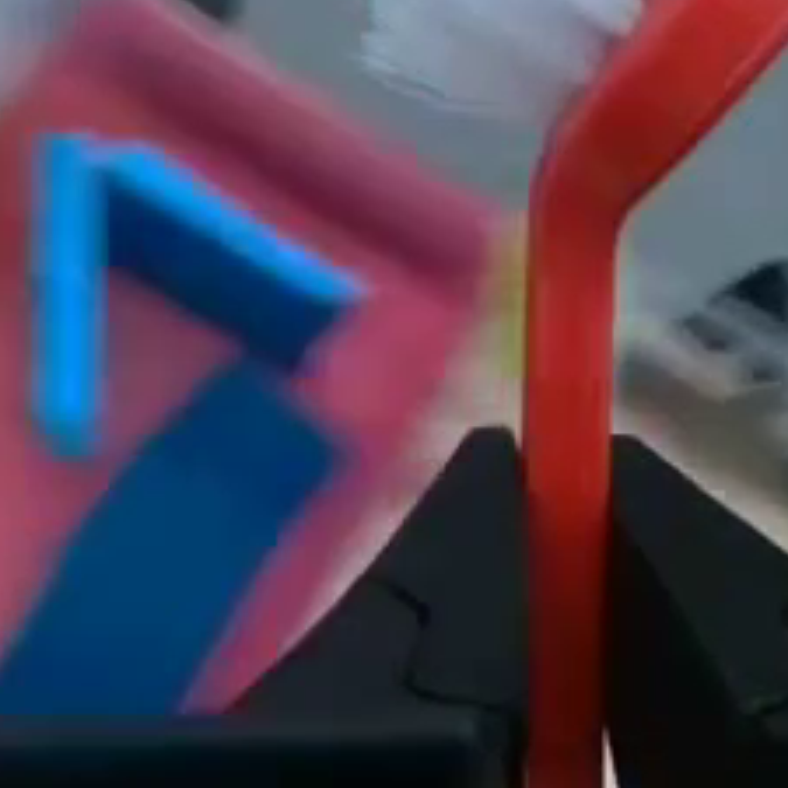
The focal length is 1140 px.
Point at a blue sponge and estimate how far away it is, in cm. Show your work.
Position in the image: (201, 506)
Edge pixels: (90, 517), (234, 611)
Size in the image = sqrt((234 - 90)^2 + (611 - 517)^2) = 172 px
Actual size ≈ 6.3 cm
Distance from the camera = focal length * actual size / size in the image = 1140 * 6.3 / 172 = 41.8 cm
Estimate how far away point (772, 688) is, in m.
0.061
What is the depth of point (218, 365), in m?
0.455
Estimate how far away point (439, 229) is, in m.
0.490
